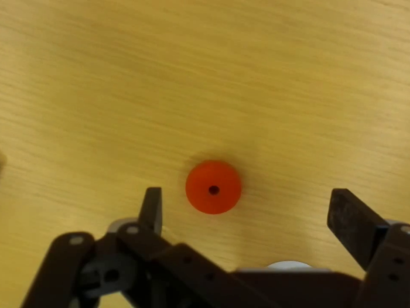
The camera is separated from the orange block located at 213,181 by 207 millimeters.
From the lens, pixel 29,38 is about 186 millimeters away.
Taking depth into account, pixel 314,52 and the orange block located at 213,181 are 100 millimeters apart.
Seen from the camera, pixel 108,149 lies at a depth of 210 millimeters.
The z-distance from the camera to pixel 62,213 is 225 millimeters.
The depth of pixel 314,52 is 191 millimeters.
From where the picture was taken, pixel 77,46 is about 188 millimeters away.
